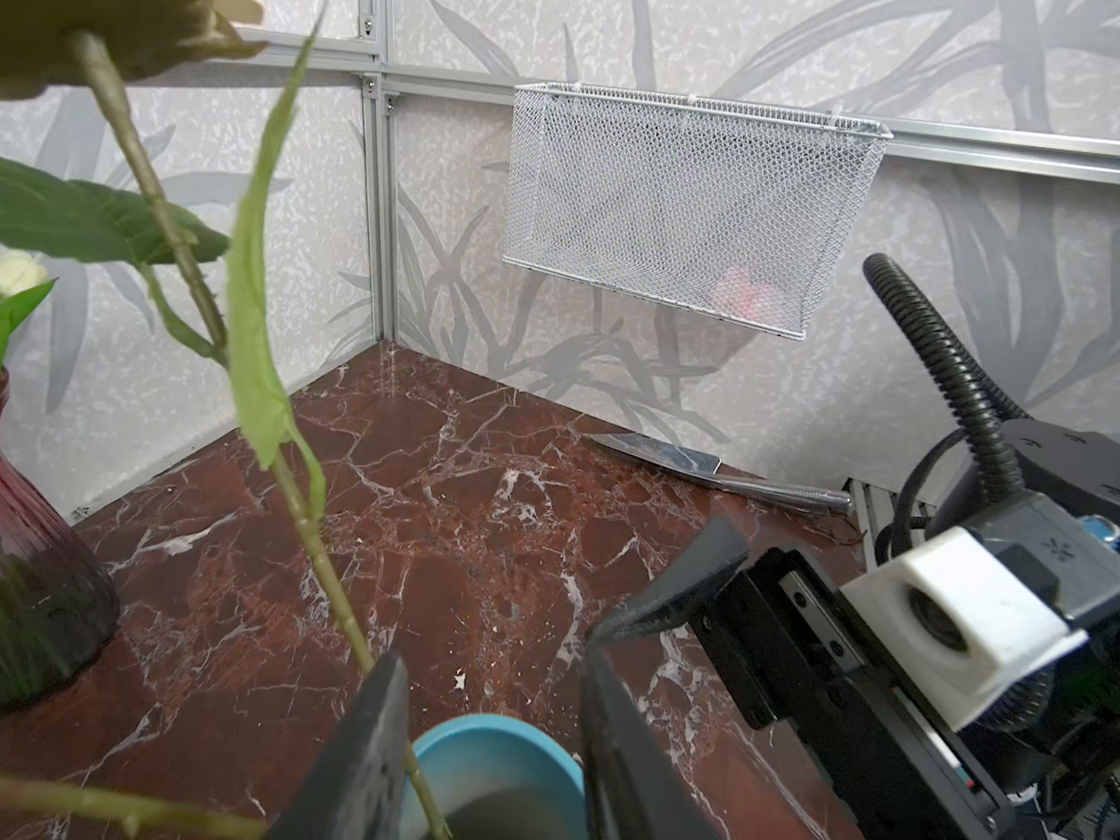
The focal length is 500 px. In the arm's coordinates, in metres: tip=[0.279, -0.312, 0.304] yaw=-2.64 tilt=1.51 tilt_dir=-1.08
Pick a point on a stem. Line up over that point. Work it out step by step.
Stem: pixel (147, 810)
Going straight down, the gripper lands: below the image
Offset right in the image: about -0.195 m
Offset up in the image: about 0.094 m
Image right, in the arm's axes = (cos(yaw), sin(yaw)) = (cos(-2.64), sin(-2.64)) = (-0.877, -0.481)
Image up, in the arm's axes = (-sin(yaw), cos(yaw)) = (0.481, -0.877)
Move = offset right * image right + offset up * image up = -0.195 * (-0.877, -0.481) + 0.094 * (0.481, -0.877) = (0.216, 0.011) m
New position = tip + move = (0.279, -0.312) + (0.216, 0.011) = (0.495, -0.301) m
Length of the move = sqrt(0.216^2 + 0.011^2) = 0.216 m
Lined up to begin with (within 0.02 m)? 0.216 >= 0.02, so no
